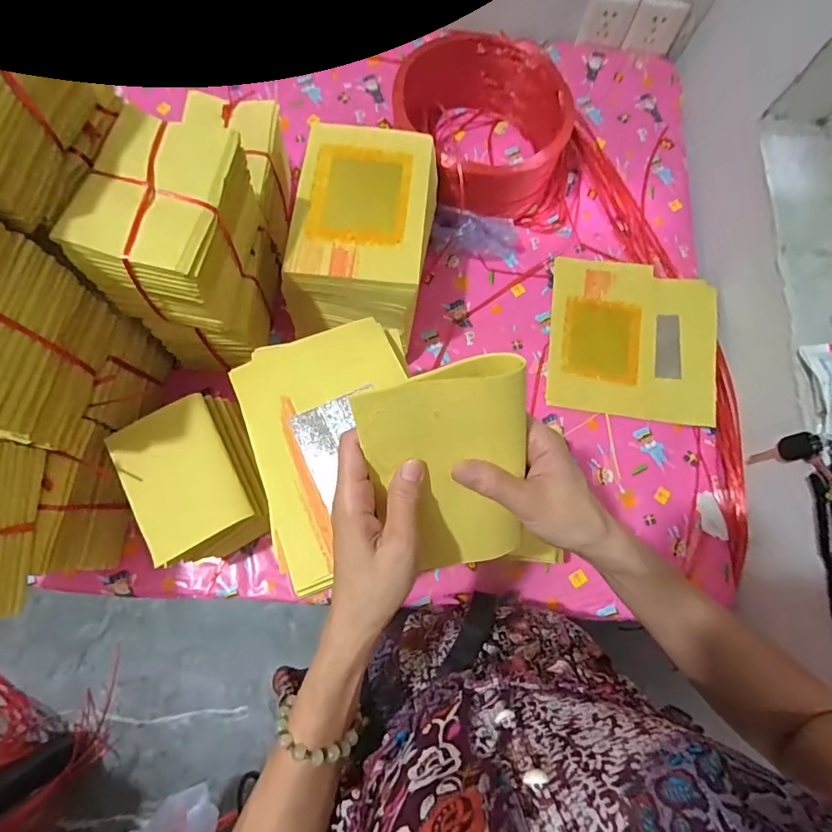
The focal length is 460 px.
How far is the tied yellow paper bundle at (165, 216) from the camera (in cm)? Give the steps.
Opposite edges: (203, 95), (203, 370)
Actual size ≈ 32.1 cm
Size in the image = 370 - 95 = 275 px
Depth = focal length · actual size / size in the image = 460 · 32.1 / 275 = 53.7 cm
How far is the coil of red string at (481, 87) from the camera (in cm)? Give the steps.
Opposite edges: (484, 33), (484, 215)
Actual size ≈ 29.0 cm
Size in the image = 215 - 33 = 182 px
Depth = focal length · actual size / size in the image = 460 · 29.0 / 182 = 73.3 cm
